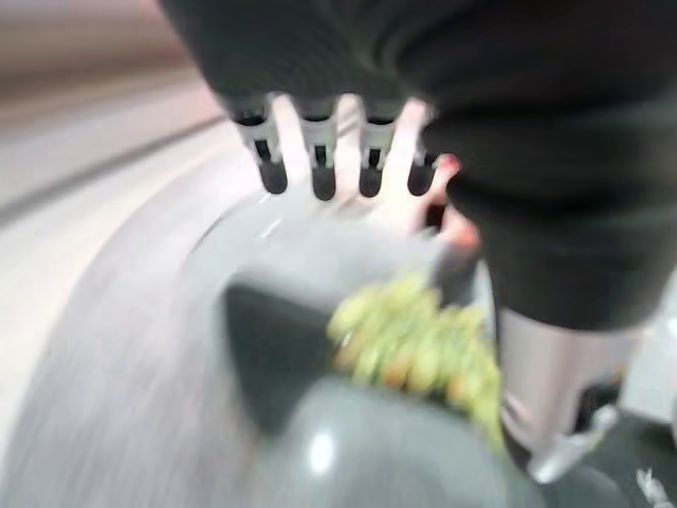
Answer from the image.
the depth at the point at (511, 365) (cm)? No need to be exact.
about 8 centimetres
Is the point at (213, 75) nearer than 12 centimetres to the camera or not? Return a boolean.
true
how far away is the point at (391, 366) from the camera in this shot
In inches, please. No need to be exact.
about 12 inches
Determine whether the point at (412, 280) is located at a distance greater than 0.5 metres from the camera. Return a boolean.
false
